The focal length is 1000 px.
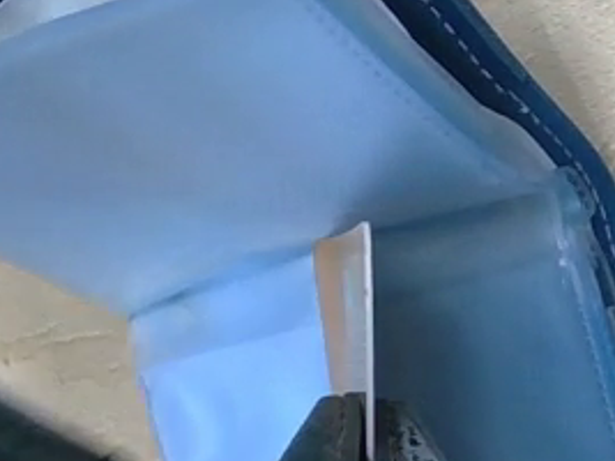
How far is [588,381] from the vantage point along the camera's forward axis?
0.146 m

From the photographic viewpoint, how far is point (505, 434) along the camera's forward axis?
154 mm

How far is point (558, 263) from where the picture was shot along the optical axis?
148mm

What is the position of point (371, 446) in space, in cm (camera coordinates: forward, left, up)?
(11.7, -0.8, -2.5)

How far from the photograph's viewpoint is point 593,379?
146 mm

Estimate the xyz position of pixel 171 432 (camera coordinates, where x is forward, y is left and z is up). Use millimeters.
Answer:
(197, 26, -39)

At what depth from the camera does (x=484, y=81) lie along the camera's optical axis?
149 mm

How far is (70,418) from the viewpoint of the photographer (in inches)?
8.87

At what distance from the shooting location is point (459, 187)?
0.504 feet

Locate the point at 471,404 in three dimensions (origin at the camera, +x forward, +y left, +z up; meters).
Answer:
(0.157, -0.026, -0.028)

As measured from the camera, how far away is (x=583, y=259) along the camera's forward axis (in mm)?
147

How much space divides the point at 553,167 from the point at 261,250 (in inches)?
2.11

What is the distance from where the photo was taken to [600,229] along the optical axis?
0.147 meters

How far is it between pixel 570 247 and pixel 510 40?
0.034m
